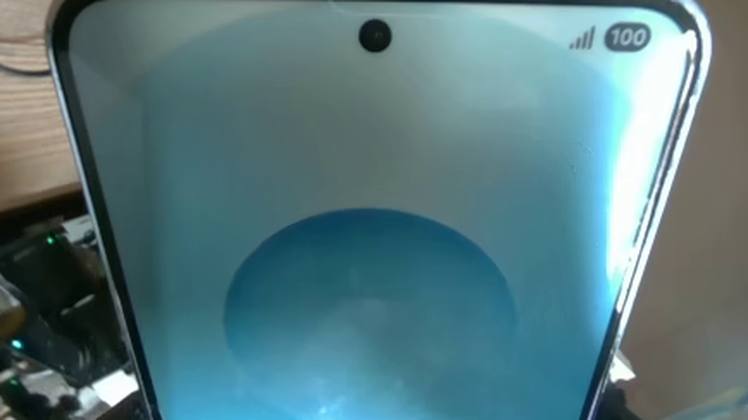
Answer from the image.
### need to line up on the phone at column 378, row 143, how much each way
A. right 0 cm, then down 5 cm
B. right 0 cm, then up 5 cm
B.

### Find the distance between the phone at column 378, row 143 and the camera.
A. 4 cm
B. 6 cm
B.

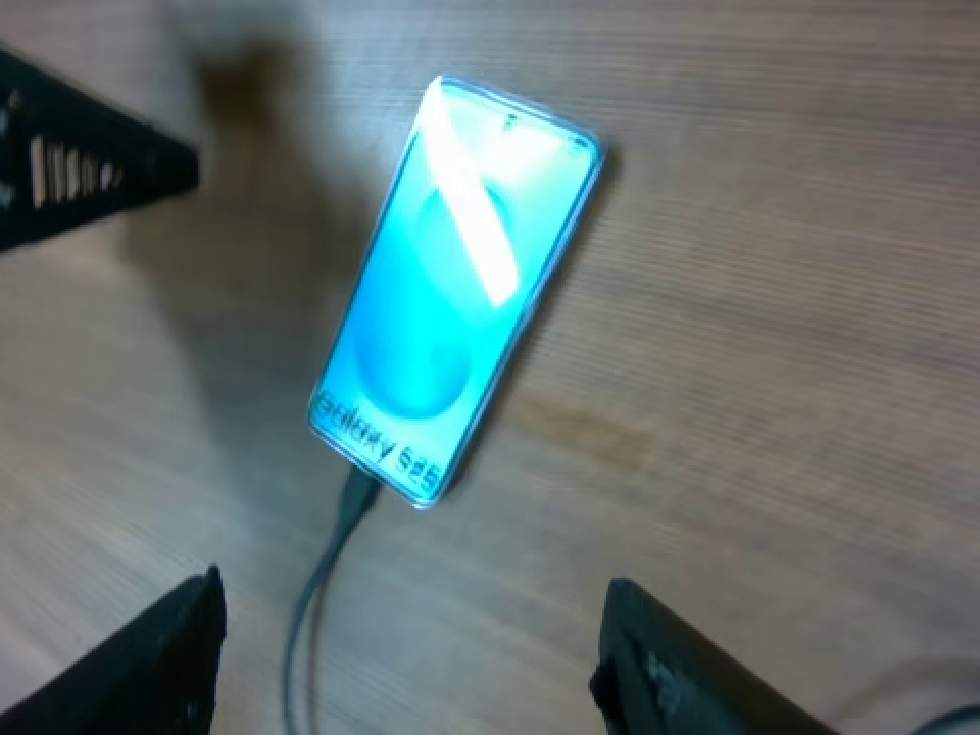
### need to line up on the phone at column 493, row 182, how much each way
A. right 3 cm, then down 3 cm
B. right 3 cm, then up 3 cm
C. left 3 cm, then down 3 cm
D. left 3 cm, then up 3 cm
B.

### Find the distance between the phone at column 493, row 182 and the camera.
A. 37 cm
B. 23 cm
B.

